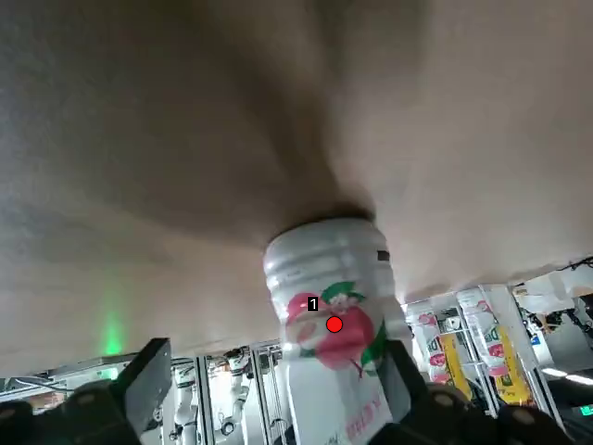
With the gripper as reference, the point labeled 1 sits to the right.
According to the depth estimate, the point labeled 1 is 0.152 m from the camera.
